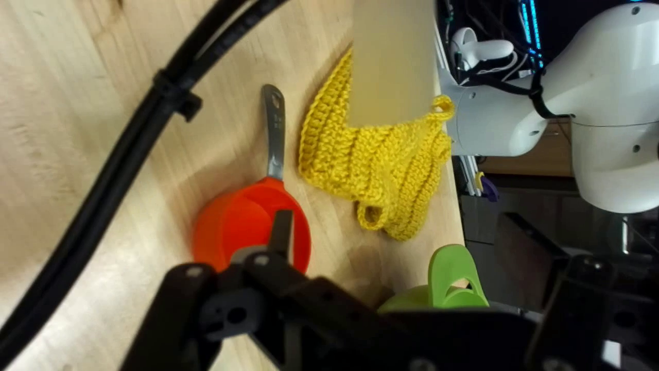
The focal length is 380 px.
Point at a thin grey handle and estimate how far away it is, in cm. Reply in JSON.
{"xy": [273, 97], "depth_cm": 27.9}
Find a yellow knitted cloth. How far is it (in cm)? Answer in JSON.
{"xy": [374, 164], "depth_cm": 31.7}
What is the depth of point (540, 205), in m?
2.88
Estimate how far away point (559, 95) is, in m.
0.49
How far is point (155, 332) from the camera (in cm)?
8.5
